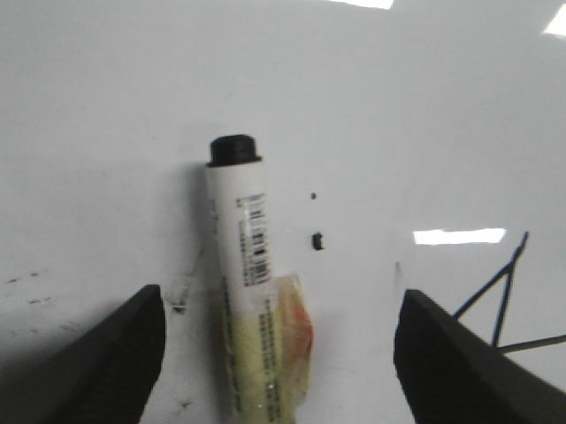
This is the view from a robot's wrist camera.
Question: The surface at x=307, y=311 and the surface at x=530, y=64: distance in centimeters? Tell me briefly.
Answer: Somewhere around 13.3 centimeters.

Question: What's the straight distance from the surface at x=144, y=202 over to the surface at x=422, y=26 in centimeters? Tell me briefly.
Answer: About 11.7 centimeters apart.

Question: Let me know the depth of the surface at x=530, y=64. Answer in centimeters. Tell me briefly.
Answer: It's roughly 17.8 centimeters from the lens.

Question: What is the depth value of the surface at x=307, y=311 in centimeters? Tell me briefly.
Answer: 15.9 centimeters or so.

